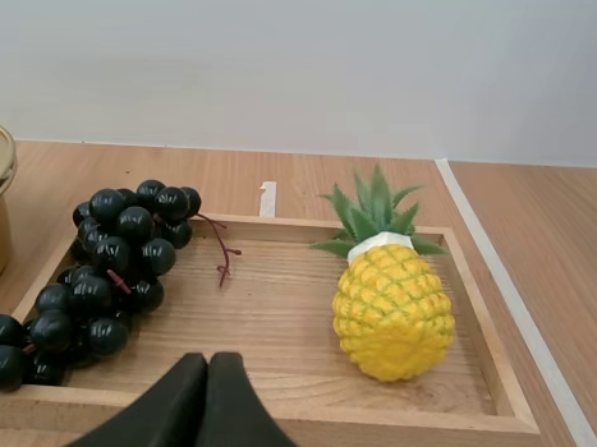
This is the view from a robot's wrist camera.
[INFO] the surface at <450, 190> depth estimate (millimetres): 446
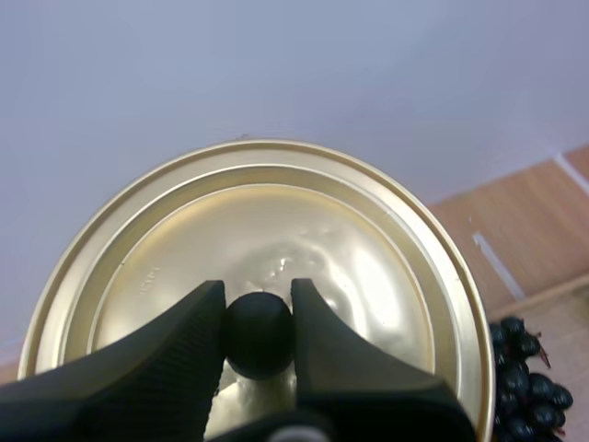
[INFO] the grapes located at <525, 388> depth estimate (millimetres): 288
